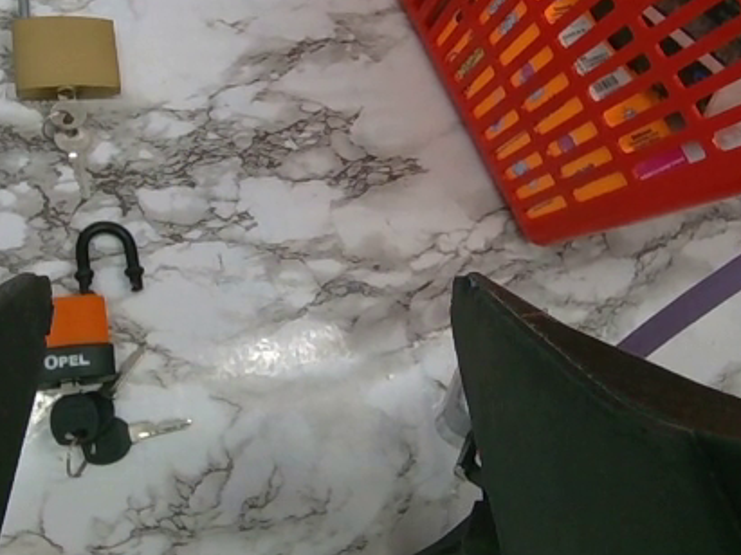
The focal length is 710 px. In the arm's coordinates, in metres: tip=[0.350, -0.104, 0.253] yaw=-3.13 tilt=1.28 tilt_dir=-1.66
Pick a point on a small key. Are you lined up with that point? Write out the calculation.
Small key: pixel (119, 436)
Going straight down, the gripper lands at: (127, 408)
Error right in the picture ≈ -0.003 m
Error up in the picture ≈ -0.013 m
Picture right, in the arm's axes = (cos(yaw), sin(yaw)) = (cos(-3.13), sin(-3.13)) = (-1.000, -0.012)
Picture up, in the arm's axes = (-sin(yaw), cos(yaw)) = (0.012, -1.000)
Move = error right × picture right + error up × picture up = -0.003 × (-1.000, -0.012) + (-0.013) × (0.012, -1.000) = (0.003, 0.013) m
Target = tip + move = (0.350, -0.104) + (0.003, 0.013) = (0.353, -0.091) m
Distance to move = √(0.003² + 0.013²) = 0.013 m
Lined up (within 0.02 m)? 0.013 < 0.02, so yes
